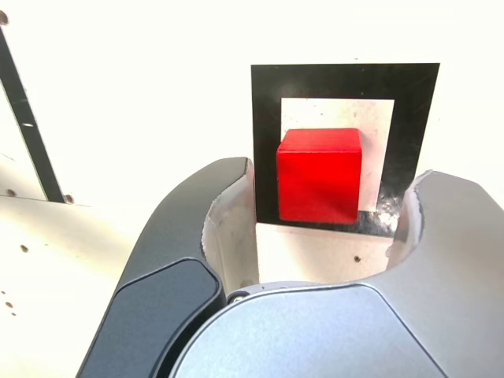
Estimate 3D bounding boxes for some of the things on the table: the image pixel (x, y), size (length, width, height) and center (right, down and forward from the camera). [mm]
1. red cube: [319, 170]; [42, 40, 41]; [38, -10, 173] mm

